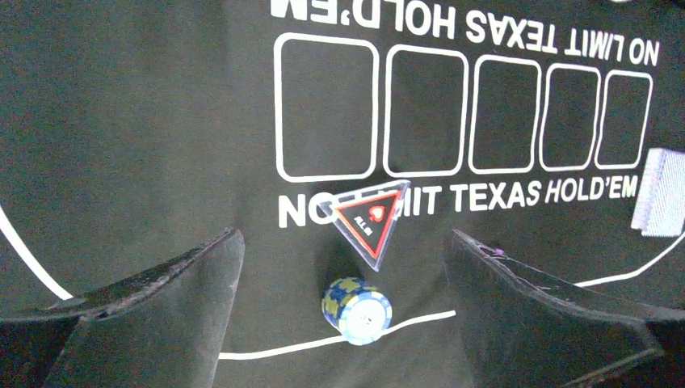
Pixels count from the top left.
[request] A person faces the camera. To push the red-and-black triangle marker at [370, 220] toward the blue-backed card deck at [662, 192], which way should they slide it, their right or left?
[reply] left
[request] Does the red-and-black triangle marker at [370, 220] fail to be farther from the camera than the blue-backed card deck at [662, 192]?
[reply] yes
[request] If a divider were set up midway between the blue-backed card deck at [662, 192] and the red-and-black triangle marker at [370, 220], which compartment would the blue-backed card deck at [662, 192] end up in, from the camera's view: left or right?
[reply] right
